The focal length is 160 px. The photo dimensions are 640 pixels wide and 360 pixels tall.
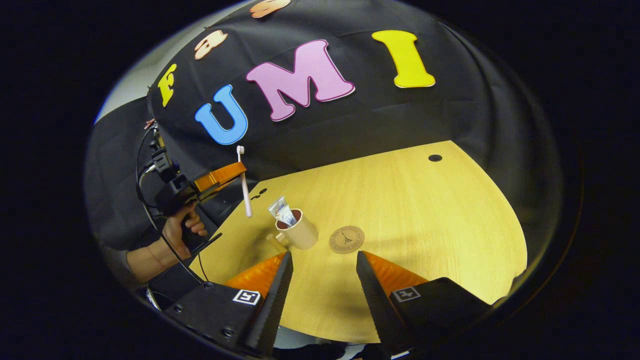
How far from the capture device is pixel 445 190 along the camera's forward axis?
0.33 metres

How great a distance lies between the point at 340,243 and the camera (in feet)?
1.14

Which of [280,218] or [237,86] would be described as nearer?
[280,218]

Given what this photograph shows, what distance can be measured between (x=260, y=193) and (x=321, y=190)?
16.67 inches

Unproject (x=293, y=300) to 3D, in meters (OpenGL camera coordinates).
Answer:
(-0.058, -0.273, -0.245)

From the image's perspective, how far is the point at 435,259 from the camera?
20.4 cm

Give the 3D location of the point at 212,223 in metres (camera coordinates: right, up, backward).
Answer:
(-0.839, -0.340, -1.000)

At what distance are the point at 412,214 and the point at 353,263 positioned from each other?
0.19 m

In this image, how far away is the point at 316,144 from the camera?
27.37 inches

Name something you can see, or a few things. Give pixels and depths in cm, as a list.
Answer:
- toothpaste [281,209]: 32.7 cm
- wooden desktop [400,209]: 35.9 cm
- coaster [347,238]: 35.2 cm
- cup [300,232]: 34.6 cm

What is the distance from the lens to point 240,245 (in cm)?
51.8

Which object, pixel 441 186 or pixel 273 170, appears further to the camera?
pixel 273 170

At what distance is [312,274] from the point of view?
0.978 feet

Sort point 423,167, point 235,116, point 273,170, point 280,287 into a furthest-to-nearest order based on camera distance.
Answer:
point 273,170 → point 235,116 → point 423,167 → point 280,287

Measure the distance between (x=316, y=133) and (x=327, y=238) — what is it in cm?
48.7

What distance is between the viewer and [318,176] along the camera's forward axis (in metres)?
0.73

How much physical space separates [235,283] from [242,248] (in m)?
0.51

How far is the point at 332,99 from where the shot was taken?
0.53 metres
